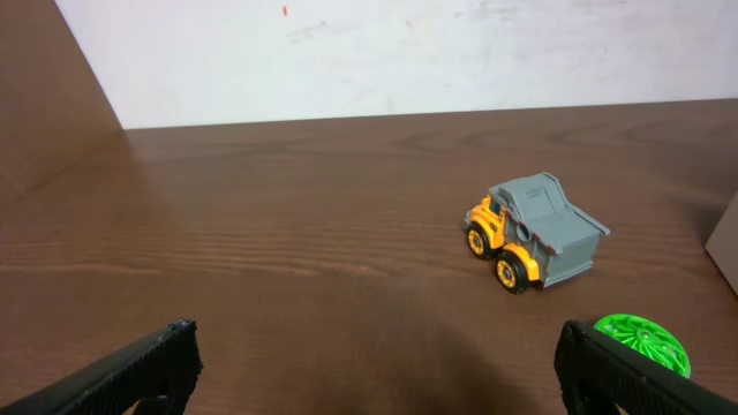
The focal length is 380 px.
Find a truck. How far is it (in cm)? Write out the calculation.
Location: (532, 232)
Opposite edges: (489, 191), (573, 276)
Size in pixels = √((573 − 489)² + (276 − 191)²) = 120 px
Physical size ≈ 8.9 cm
Distance = focal length × physical size ÷ size in pixels = 380 × 8.9 ÷ 120 = 28.2 cm
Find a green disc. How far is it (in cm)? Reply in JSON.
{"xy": [637, 332], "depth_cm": 23.3}
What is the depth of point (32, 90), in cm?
52.8
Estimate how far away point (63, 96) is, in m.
0.572
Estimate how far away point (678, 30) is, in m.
0.490
